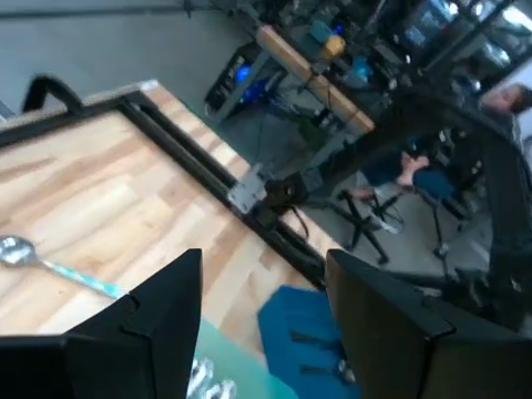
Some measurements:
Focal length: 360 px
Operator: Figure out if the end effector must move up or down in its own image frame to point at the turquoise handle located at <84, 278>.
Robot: Go down.
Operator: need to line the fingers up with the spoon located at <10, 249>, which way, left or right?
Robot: Hmm, left.
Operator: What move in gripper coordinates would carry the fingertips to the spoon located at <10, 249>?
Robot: You'd move 273 millimetres left, 140 millimetres down and 280 millimetres forward.
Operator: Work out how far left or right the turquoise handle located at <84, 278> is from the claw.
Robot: Just about 198 millimetres left.
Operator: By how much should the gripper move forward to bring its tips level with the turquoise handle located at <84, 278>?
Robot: Still 296 millimetres.
